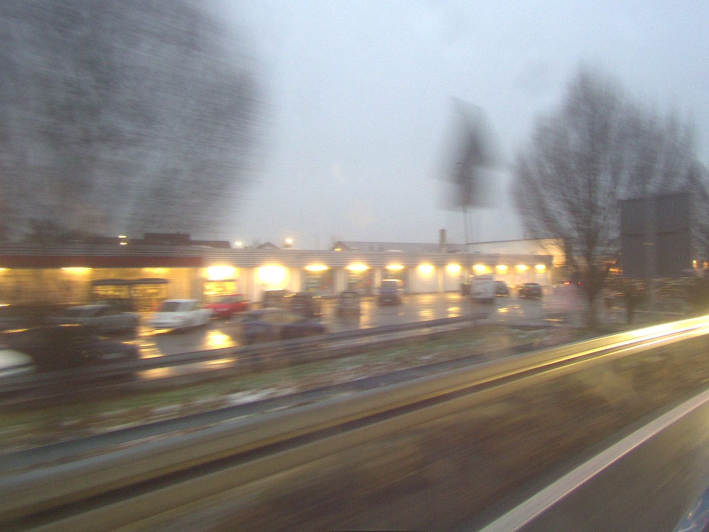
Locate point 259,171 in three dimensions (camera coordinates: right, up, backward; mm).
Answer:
(-1310, 1253, -6145)

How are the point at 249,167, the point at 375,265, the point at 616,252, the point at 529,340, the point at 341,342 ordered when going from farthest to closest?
the point at 375,265 > the point at 529,340 > the point at 341,342 > the point at 616,252 > the point at 249,167

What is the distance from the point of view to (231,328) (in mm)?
15935

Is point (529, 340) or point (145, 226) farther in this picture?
point (529, 340)

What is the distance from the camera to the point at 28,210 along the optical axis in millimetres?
4436

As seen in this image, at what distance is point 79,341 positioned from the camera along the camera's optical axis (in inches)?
189

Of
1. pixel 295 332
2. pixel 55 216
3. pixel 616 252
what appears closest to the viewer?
pixel 55 216

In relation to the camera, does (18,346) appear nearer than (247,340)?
Yes

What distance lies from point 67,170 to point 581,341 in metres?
19.1

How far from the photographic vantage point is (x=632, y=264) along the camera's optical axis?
31.9ft

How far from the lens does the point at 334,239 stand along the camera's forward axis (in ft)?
260

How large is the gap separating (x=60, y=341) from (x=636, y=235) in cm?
1073

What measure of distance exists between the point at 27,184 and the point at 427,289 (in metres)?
50.7

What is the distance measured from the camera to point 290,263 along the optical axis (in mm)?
41932

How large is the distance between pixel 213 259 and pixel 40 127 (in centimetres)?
3469

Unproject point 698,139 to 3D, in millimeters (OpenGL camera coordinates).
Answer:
(8596, 3023, -10571)

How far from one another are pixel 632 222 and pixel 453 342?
1009 cm

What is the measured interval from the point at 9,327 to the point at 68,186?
4.85 feet

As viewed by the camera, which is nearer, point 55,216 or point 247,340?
point 55,216

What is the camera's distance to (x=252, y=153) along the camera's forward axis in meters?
5.86

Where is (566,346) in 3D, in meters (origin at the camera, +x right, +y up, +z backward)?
(8.68, -3.15, -17.66)

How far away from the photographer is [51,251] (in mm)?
4526

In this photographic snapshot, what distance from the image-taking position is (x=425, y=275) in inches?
2080
